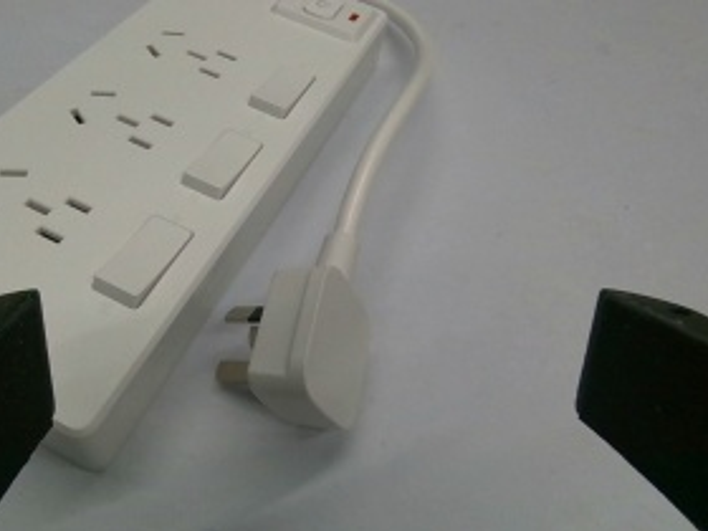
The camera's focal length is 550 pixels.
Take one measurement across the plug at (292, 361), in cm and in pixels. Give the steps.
Physical size ≈ 3.8 cm
Edges: (284, 417), (308, 268)
Size in pixels = √((308 - 284)² + (417 - 268)²) = 151 px
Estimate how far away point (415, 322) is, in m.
0.176
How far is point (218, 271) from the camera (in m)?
0.159
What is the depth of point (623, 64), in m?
0.278
